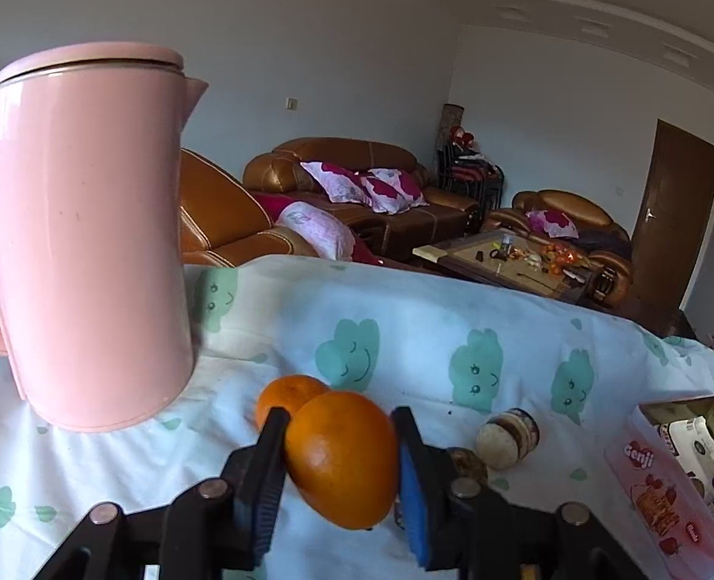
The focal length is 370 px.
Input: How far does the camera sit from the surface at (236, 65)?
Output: 205.2 cm
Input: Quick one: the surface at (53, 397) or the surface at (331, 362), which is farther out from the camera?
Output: The surface at (331, 362)
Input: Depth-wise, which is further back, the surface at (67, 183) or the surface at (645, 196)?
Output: The surface at (645, 196)
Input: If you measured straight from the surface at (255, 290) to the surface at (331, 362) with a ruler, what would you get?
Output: 8.0 cm
